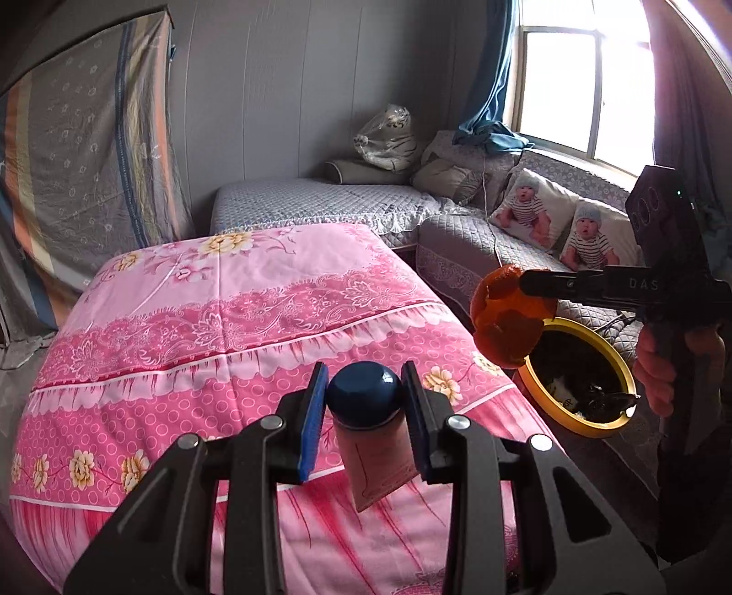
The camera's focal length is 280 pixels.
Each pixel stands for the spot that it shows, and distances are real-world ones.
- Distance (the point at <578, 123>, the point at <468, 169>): 38.7 inches.
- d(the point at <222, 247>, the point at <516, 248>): 43.2 inches.
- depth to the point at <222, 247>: 21.8 inches.
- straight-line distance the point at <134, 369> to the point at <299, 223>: 35.6 inches.
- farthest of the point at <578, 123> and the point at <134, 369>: The point at <578, 123>.
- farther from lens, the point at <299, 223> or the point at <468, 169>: The point at <468, 169>.
